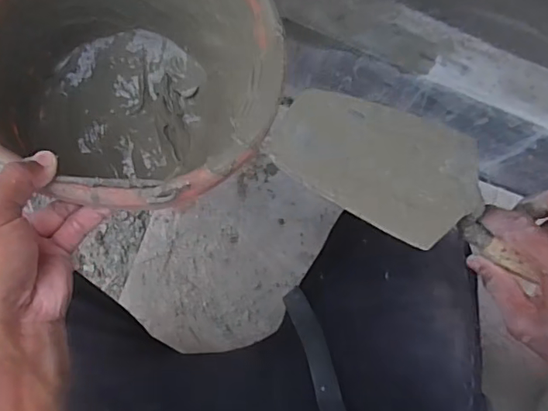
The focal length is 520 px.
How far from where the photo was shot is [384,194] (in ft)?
1.19

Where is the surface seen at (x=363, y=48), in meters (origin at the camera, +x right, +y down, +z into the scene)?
(0.087, -0.157, 0.568)

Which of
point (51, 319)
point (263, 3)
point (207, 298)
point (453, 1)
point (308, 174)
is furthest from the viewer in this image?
point (207, 298)

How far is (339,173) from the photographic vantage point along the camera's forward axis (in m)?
0.36

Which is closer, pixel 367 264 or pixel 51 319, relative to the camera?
pixel 51 319

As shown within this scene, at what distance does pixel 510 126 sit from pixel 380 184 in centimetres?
28.9

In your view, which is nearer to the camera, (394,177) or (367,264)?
(394,177)

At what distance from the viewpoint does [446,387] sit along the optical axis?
50.1cm

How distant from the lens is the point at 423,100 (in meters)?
0.61

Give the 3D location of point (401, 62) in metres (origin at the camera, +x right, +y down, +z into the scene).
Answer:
(0.124, -0.141, 0.567)

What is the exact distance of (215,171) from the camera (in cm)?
34.7

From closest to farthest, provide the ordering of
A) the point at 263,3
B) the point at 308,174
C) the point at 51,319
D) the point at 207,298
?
the point at 51,319 < the point at 308,174 < the point at 263,3 < the point at 207,298

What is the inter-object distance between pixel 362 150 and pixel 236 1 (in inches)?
6.24

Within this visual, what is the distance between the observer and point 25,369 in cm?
26.5

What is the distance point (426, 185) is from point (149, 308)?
487 millimetres

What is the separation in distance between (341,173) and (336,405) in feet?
0.70

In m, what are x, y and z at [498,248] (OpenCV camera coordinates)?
(0.153, 0.033, 0.384)

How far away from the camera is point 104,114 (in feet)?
1.58

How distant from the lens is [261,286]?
2.405 feet

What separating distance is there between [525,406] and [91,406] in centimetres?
59.4

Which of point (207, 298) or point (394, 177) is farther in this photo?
point (207, 298)

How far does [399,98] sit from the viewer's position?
0.61 meters

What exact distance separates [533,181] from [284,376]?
408 millimetres
